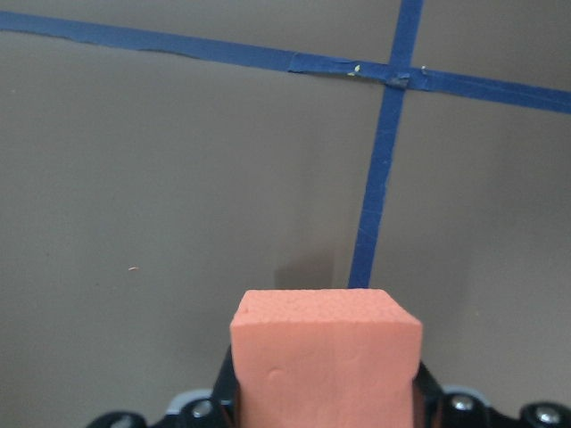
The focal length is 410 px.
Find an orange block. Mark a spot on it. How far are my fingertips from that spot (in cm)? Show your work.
Where the fingertips would meet: at (318, 364), depth: about 16.0 cm
Orange block: at (326, 358), depth: about 12.2 cm
Forward = object depth - fingertip depth = 12.2 - 16.0 = -3.8 cm
Right of the fingertips: about -0.1 cm
Down from the fingertips: about -1.6 cm
Straight-line distance = sqrt(forward^2 + right^2 + down^2) = sqrt((-3.8)^2 + (-0.1)^2 + (-1.6)^2) = 4.1 cm
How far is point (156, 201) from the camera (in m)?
0.202
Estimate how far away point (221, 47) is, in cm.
19.4
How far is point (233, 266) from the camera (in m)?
0.203
